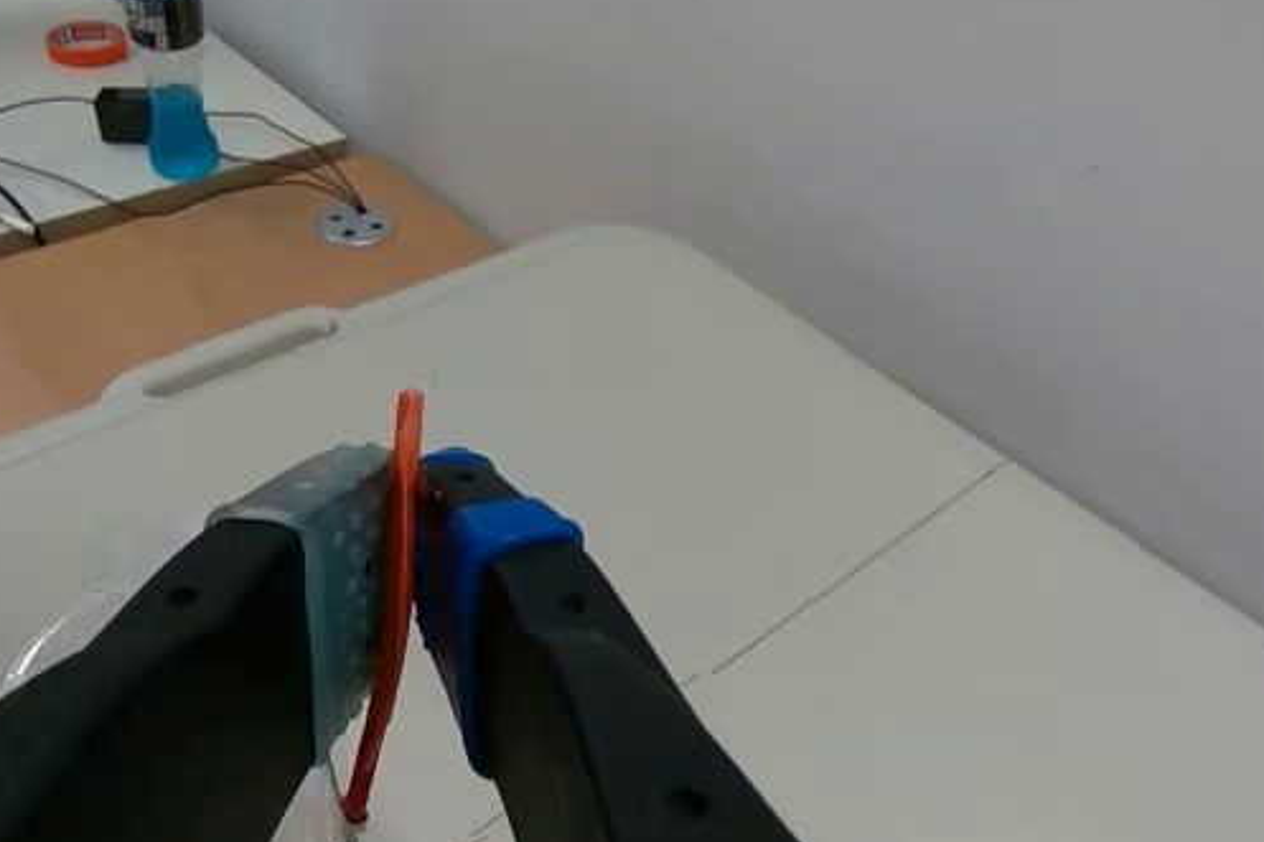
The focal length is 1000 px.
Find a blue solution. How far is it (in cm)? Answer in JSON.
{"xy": [179, 133], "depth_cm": 97.6}
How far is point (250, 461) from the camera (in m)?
0.443
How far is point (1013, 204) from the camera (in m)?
0.573
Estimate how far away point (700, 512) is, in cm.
44.9
